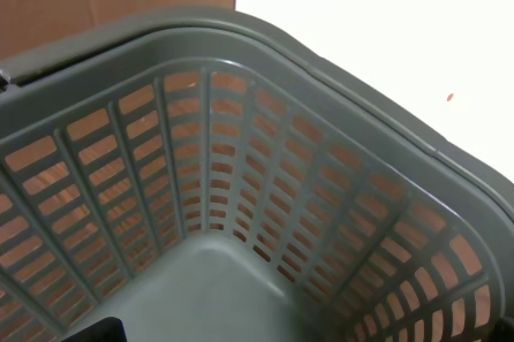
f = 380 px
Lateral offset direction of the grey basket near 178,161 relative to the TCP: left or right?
Left, that's it.
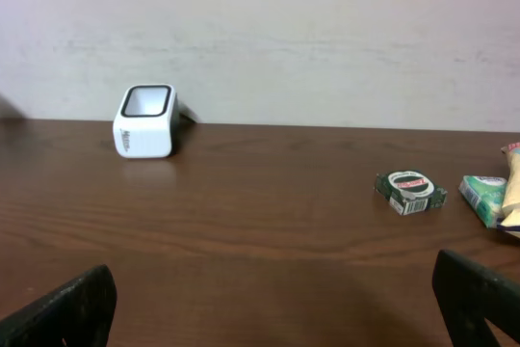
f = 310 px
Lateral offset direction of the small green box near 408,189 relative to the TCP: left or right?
Right, that's it.
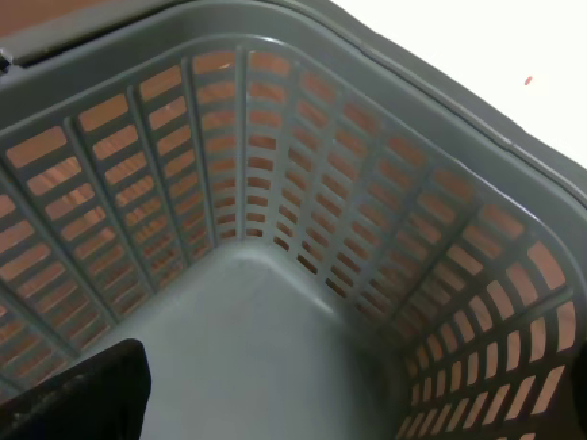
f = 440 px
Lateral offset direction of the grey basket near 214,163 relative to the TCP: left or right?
Left, that's it.
